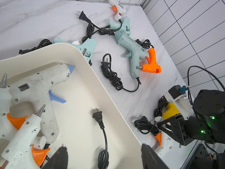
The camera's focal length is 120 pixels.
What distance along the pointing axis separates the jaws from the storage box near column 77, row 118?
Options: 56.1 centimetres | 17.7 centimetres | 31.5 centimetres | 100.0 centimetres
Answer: 17.7 centimetres
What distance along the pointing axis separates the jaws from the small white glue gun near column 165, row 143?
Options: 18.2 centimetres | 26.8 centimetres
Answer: 18.2 centimetres
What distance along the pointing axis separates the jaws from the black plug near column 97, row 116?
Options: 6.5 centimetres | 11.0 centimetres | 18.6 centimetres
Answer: 18.6 centimetres
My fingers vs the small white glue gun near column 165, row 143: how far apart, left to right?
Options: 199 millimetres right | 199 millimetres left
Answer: 199 millimetres right
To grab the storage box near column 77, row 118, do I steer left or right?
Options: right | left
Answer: left
